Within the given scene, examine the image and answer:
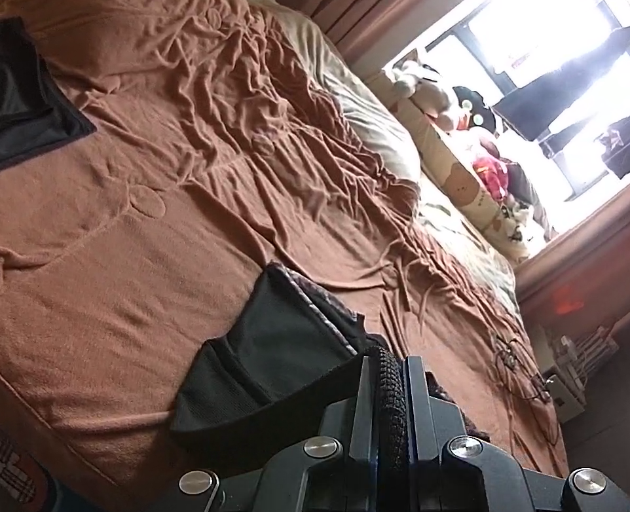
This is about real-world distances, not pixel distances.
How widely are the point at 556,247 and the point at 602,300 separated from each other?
1.627 ft

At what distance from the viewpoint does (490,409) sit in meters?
0.81

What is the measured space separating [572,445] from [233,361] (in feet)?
6.76

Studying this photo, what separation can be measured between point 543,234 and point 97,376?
7.493 feet

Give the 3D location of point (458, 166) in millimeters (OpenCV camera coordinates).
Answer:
(674, -431, 1803)

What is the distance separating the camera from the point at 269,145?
79.5 cm

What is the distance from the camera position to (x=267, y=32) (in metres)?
1.00

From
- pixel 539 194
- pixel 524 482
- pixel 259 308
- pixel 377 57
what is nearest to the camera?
pixel 524 482

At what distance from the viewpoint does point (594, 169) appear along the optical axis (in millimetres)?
2127

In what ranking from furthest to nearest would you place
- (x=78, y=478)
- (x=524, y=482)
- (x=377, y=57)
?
(x=377, y=57), (x=78, y=478), (x=524, y=482)

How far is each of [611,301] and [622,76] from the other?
1410 mm

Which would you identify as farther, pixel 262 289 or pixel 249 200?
pixel 249 200

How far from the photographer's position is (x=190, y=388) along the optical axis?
344 mm

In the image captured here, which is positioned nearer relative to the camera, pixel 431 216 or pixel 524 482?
pixel 524 482

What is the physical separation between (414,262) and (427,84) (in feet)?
3.72

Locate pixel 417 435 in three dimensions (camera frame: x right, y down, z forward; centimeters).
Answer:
(2.2, 4.1, 8.3)

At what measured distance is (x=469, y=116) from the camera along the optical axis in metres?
2.15

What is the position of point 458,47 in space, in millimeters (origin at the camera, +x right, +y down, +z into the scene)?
(900, -1404, 2307)

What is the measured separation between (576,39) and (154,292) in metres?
2.65

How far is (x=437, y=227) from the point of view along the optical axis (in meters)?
1.38

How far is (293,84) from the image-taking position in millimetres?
1026

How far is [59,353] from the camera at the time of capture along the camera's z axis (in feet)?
0.89
